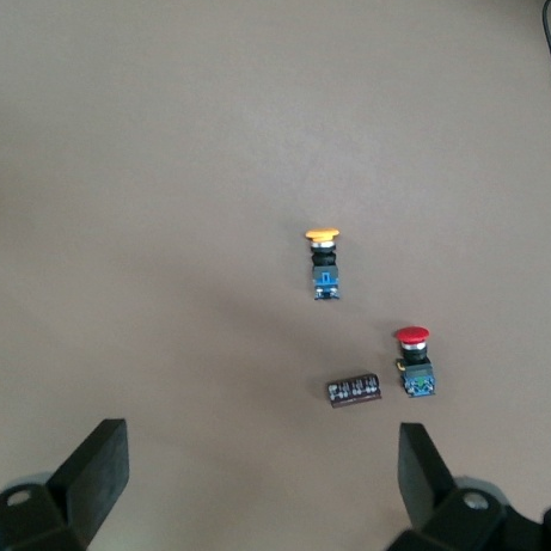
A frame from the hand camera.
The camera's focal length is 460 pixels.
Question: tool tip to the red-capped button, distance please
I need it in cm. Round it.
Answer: 41 centimeters

